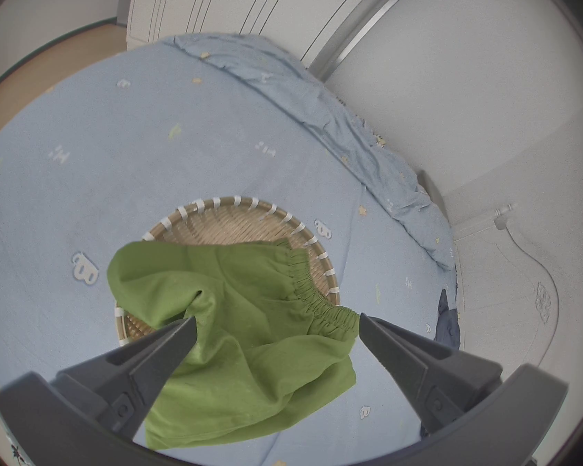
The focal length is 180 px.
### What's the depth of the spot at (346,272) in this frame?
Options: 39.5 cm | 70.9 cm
39.5 cm

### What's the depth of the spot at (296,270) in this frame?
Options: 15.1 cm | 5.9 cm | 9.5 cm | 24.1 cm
24.1 cm

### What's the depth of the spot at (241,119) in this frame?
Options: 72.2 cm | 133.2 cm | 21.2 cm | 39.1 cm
39.1 cm

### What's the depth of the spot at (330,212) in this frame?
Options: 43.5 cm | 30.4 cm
43.5 cm

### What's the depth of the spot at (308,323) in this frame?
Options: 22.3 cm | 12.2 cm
22.3 cm

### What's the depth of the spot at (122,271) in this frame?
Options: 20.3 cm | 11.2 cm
11.2 cm

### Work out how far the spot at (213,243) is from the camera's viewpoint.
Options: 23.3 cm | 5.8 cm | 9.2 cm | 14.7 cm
23.3 cm

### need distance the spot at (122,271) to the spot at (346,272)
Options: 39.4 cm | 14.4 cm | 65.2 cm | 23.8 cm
39.4 cm

